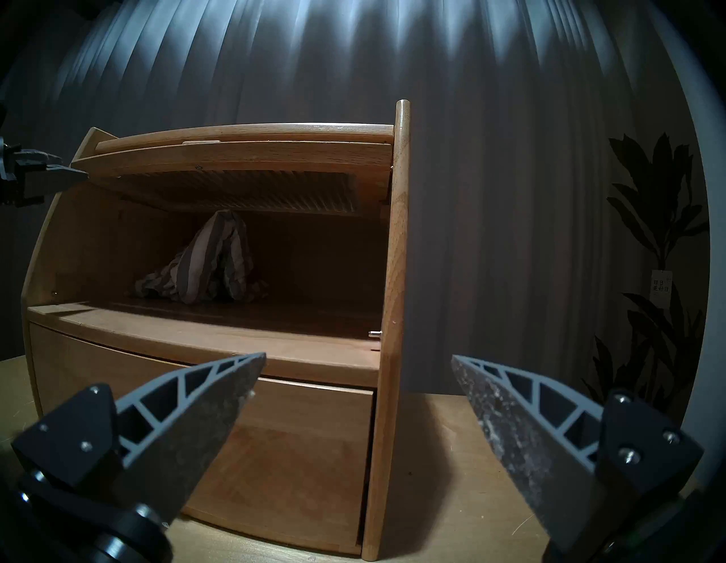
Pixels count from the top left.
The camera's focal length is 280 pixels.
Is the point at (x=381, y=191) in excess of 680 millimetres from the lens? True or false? False
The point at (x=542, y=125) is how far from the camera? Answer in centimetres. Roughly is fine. About 100 centimetres
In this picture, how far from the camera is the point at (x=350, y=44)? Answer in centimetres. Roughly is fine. About 109 centimetres
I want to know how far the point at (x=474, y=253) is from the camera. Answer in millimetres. About 1025 millimetres
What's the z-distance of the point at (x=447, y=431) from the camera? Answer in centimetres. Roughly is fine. About 39 centimetres
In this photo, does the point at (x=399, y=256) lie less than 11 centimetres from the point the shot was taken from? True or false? False
